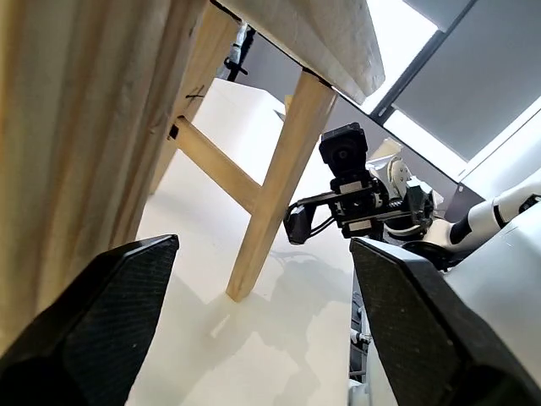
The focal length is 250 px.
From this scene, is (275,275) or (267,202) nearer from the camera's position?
(267,202)

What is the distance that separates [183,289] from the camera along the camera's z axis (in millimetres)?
245

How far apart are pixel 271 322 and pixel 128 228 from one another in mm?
209

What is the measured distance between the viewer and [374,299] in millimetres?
82

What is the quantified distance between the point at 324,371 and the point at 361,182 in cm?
19.6

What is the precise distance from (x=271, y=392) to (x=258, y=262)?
11.0cm

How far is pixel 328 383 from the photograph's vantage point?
25.6 centimetres

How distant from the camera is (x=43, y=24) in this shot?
53mm

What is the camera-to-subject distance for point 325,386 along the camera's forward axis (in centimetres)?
25.1

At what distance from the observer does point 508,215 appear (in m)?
0.337

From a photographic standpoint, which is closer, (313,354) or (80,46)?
(80,46)

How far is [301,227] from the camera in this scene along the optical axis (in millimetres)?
242

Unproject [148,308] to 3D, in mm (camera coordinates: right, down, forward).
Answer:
(-38, 27, 80)

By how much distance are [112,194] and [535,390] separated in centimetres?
11.6

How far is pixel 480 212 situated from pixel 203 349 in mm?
412

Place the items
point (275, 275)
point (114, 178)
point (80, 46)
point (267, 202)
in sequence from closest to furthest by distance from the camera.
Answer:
point (80, 46)
point (114, 178)
point (267, 202)
point (275, 275)

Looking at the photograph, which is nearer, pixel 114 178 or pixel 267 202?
pixel 114 178

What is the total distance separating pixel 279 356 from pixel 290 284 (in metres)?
0.099

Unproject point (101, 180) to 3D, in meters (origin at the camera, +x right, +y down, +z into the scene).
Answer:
(-0.054, -0.013, 0.082)

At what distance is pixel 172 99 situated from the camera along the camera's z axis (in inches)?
3.44

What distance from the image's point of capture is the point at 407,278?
64 mm

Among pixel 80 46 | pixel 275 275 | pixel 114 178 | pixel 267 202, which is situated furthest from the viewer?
pixel 275 275

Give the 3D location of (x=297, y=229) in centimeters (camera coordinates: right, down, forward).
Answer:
(2.6, 0.7, 23.9)
